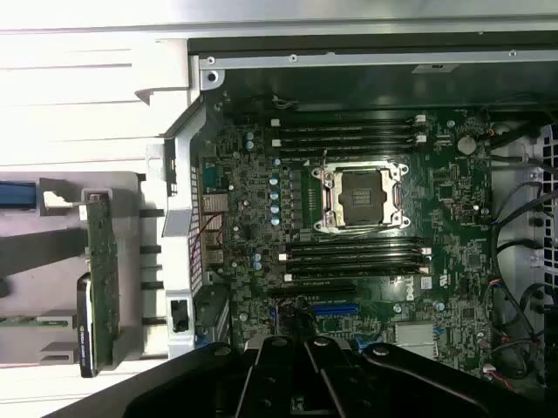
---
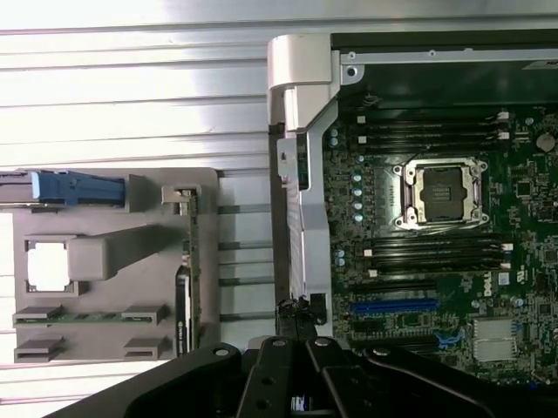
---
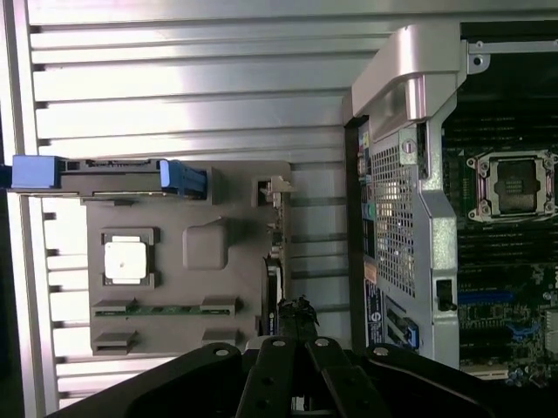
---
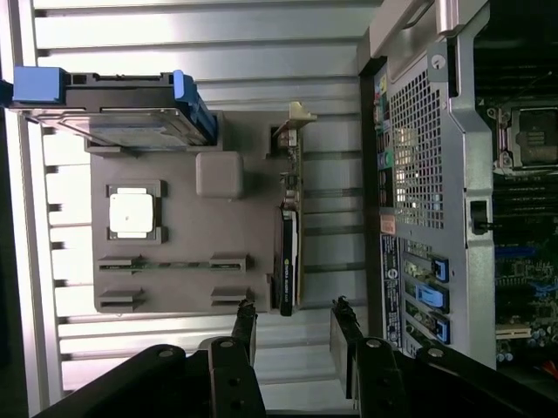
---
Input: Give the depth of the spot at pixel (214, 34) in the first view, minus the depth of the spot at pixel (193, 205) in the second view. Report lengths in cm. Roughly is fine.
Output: 6
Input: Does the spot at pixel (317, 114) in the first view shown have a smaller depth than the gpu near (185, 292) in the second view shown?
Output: Nope.
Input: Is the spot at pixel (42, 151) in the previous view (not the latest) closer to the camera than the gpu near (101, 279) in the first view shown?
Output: Nope.
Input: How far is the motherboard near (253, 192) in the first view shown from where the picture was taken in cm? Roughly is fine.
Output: 36
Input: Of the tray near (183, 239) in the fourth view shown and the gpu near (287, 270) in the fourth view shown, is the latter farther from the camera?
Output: Nope.
